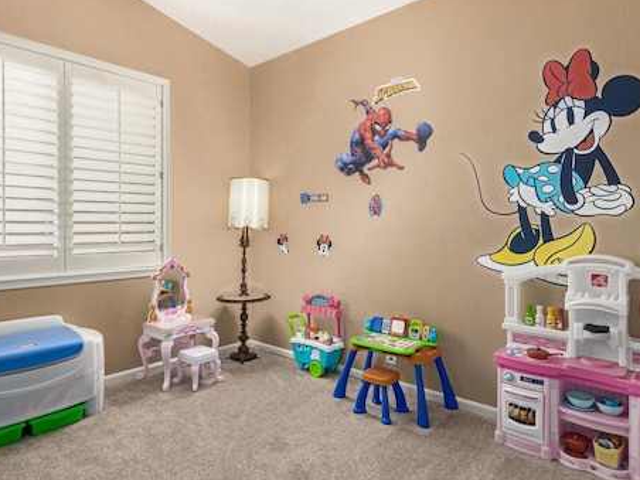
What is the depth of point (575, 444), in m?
2.22
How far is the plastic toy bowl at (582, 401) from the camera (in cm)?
224.0
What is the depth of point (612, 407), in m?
2.16
